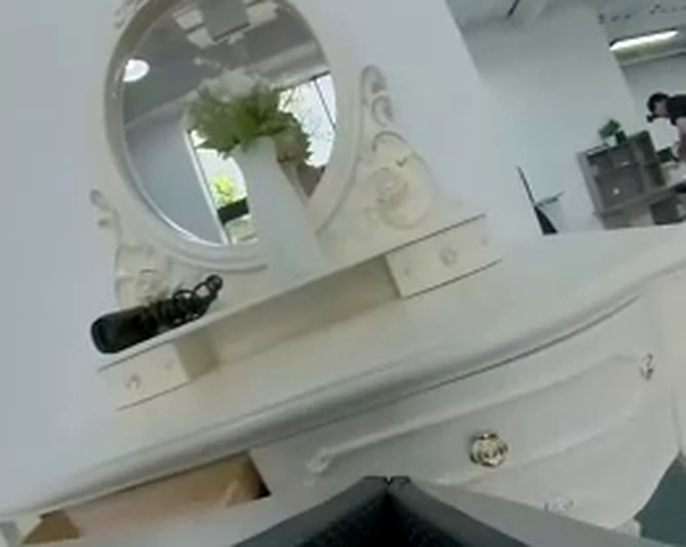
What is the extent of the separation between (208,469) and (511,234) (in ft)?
2.051

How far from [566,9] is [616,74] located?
895 millimetres

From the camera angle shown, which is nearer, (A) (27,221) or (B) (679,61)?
(A) (27,221)

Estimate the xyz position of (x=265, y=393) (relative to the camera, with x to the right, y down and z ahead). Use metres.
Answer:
(-0.075, 0.115, 0.369)

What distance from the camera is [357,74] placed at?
686mm

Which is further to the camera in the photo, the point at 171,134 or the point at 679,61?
the point at 679,61

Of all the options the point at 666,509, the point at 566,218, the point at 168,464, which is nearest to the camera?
the point at 168,464

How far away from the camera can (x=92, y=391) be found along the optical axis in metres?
0.758

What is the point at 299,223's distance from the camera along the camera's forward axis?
62.6 centimetres

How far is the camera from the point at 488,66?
137.48 inches

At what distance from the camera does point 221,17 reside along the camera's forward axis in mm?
729

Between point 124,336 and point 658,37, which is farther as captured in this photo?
point 658,37

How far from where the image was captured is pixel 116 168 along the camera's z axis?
28.58 inches

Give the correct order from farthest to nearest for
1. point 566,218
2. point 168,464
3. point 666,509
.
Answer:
point 566,218 > point 666,509 > point 168,464

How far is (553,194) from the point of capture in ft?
11.532

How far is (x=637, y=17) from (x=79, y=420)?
19.577 ft

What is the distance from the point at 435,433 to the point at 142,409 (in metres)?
0.498

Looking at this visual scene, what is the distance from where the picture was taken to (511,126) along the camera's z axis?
11.500ft

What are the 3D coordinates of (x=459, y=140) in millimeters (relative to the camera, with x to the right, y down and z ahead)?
(215, -252, 700)

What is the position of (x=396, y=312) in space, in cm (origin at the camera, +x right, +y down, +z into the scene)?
(7.3, 5.4, 53.3)

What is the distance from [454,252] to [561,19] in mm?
4441

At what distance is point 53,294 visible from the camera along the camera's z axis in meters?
0.753

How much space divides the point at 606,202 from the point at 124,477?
14.016 ft
